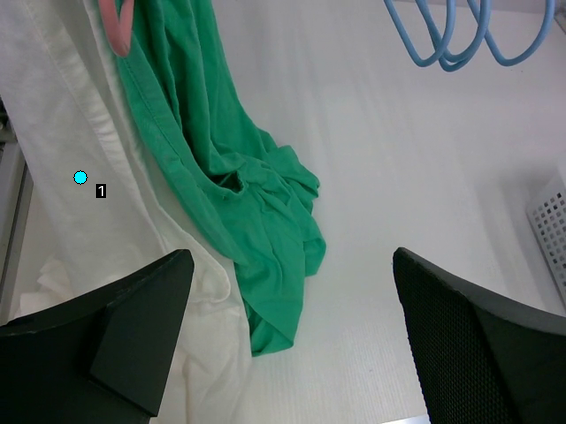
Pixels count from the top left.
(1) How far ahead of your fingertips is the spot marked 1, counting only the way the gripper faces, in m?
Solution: The spot marked 1 lies ahead of the gripper tips, along the gripper axis, by 0.054 m.
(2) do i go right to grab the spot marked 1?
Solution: No
